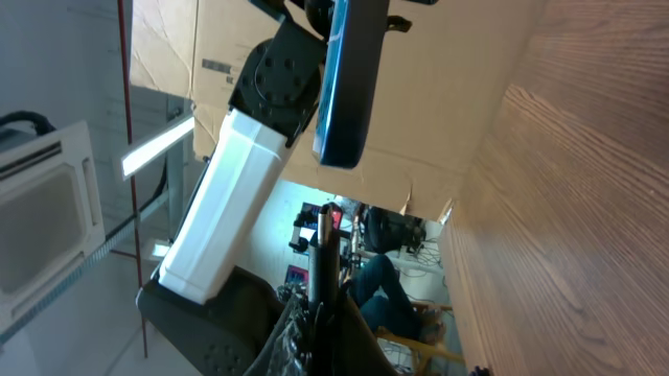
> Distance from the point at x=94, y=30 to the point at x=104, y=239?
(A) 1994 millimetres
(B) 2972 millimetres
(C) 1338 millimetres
A
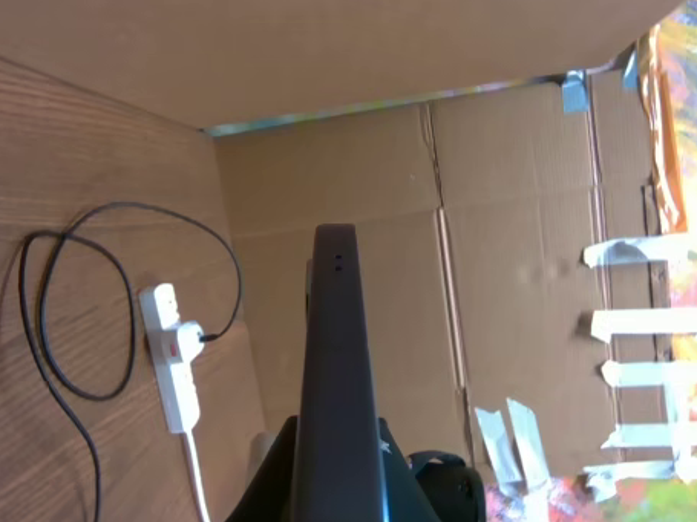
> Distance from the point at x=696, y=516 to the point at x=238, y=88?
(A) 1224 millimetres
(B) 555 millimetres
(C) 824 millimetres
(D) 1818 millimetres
A
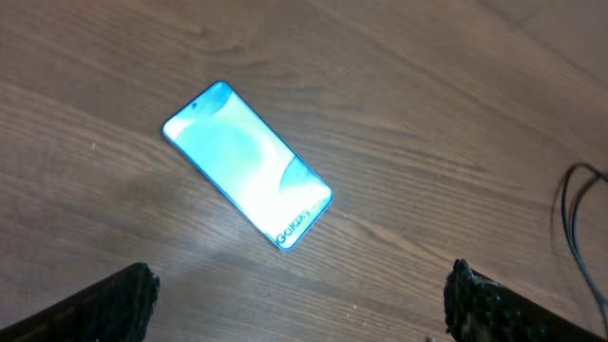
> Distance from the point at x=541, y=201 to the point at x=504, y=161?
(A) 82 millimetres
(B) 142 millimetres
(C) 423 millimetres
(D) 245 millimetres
A
